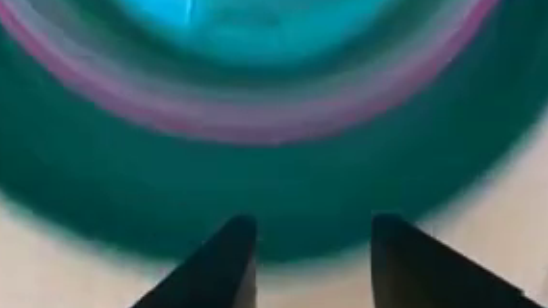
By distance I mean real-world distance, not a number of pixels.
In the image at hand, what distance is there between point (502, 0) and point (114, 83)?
138mm

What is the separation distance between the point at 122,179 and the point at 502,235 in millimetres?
162

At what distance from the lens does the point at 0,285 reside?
9.19 inches

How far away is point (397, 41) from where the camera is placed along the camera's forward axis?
0.687ft

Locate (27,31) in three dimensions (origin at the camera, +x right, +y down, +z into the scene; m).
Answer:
(-0.077, -0.038, 0.192)

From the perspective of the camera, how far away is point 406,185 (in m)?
0.22

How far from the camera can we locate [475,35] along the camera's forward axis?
21.7 centimetres

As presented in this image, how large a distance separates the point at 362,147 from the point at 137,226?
0.08m

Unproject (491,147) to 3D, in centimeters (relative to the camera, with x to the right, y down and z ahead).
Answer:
(7.7, -0.3, 22.3)

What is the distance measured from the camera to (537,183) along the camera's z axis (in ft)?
0.88

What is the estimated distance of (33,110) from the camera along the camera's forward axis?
0.633 ft

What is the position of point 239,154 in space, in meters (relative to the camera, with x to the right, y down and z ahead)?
(-0.012, 0.000, 0.205)

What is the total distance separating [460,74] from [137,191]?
0.12 meters

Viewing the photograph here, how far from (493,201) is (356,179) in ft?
0.27

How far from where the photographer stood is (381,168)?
215 mm

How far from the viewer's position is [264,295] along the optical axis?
0.25 m

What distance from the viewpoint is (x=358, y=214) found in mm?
212
